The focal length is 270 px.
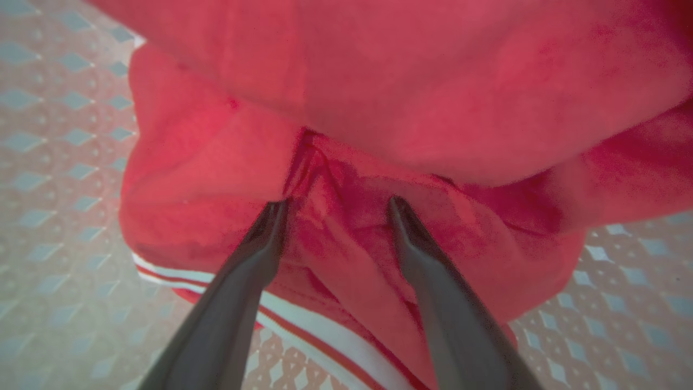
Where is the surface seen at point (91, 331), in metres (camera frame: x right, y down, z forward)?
(-0.103, 0.059, 0.101)

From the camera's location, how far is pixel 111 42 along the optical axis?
0.339 ft

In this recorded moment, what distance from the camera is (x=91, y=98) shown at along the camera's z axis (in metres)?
0.10

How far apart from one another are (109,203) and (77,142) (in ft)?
0.10

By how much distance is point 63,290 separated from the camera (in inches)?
3.83

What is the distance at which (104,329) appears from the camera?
10.5cm

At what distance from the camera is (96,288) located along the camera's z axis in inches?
4.23

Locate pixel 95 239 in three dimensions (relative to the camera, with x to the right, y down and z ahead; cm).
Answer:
(-10.9, 2.3, 11.1)

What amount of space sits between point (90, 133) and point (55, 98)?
0.02 m

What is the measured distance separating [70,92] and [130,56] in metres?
0.03

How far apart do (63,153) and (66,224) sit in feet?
0.09

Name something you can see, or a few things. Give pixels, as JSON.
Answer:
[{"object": "red clothing", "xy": [379, 97]}]

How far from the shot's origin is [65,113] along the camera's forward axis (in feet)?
0.31

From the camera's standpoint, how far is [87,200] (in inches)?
4.24

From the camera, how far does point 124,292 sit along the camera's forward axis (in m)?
0.12
